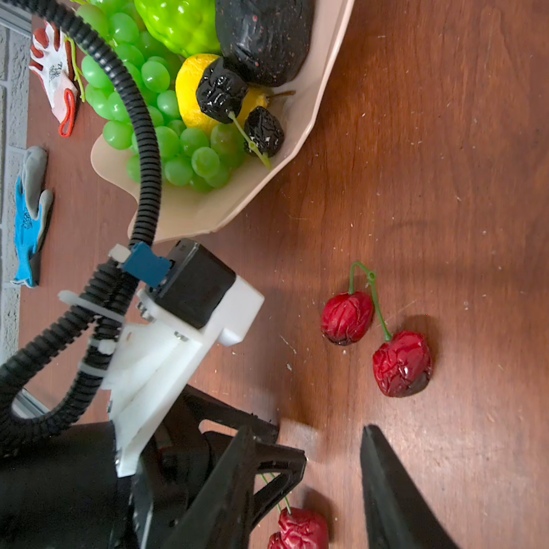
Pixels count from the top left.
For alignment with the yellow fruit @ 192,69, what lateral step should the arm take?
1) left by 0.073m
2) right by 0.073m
1) left by 0.073m
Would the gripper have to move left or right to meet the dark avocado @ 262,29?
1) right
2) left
2) left
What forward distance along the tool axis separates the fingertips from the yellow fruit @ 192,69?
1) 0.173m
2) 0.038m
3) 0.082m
1) 0.173m
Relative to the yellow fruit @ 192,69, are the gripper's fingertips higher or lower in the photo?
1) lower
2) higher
1) lower
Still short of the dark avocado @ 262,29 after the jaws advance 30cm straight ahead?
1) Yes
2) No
2) No
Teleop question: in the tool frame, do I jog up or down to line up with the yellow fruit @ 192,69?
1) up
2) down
1) up
